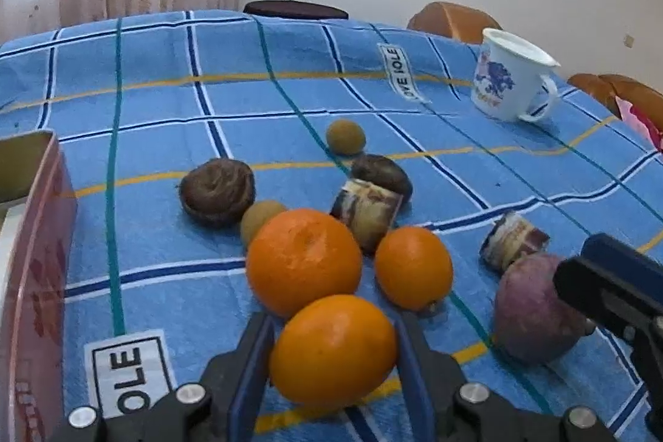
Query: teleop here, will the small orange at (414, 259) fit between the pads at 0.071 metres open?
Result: yep
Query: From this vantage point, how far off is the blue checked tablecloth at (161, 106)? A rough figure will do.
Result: 0.28 metres
